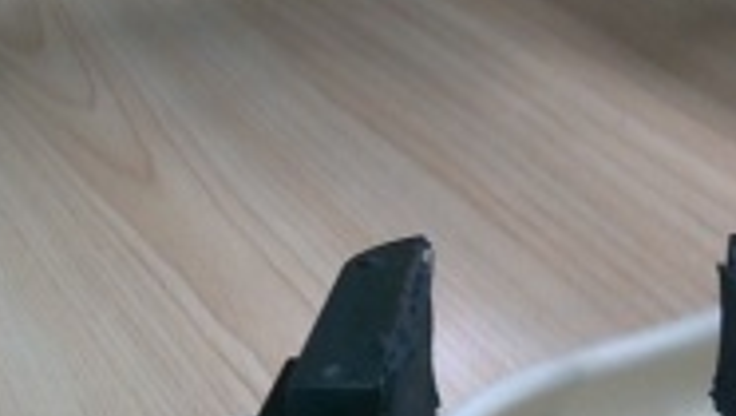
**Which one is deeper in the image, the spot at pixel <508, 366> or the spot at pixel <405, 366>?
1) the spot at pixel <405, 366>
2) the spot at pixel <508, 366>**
2

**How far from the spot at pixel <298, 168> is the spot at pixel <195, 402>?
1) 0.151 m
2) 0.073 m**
2

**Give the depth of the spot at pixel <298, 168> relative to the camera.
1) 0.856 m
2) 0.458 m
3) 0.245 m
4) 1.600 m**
3

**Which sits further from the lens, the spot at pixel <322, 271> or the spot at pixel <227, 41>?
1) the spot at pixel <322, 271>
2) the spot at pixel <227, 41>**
2

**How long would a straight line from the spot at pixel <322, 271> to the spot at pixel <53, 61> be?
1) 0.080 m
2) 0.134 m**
2

